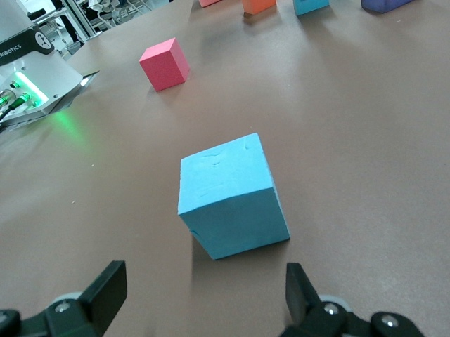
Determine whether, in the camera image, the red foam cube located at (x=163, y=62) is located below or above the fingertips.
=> above
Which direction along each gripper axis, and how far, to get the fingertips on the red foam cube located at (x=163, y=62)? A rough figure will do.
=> 9 cm to the left, 20 cm up, 31 cm forward
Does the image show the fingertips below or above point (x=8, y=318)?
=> above
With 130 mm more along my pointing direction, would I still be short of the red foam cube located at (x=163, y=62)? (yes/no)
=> yes
